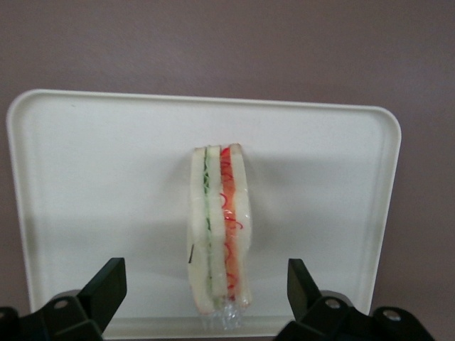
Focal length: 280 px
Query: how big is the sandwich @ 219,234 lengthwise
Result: 0.151m
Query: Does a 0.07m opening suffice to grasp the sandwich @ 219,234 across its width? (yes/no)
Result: yes
